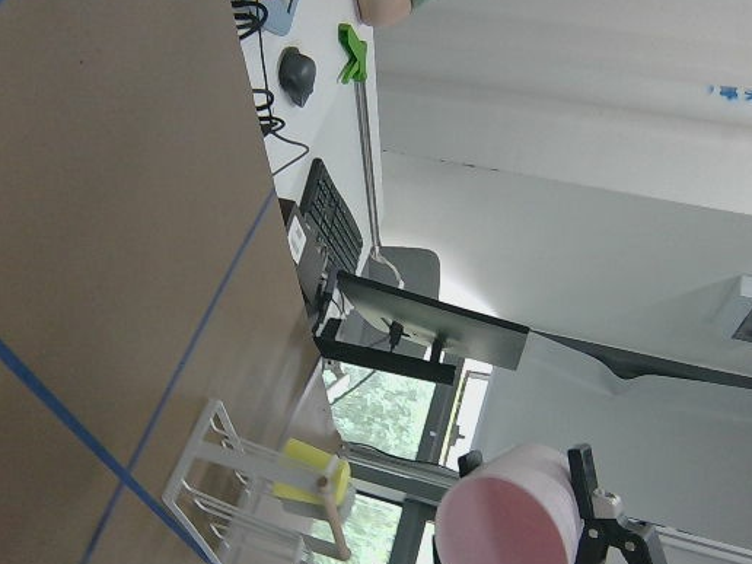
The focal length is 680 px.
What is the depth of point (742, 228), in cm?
224.7
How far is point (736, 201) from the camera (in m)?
2.17
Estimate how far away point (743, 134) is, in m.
2.30
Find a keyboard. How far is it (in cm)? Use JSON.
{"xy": [324, 209], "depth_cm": 122.9}
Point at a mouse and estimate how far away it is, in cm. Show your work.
Location: (298, 67)
Edge pixels: (297, 48), (297, 104)
Apparent span = 104 - 48 = 56 px
Actual span ≈ 8.6 cm
Depth = focal length × actual span / apparent span = 680 × 8.6 / 56 = 104.4 cm
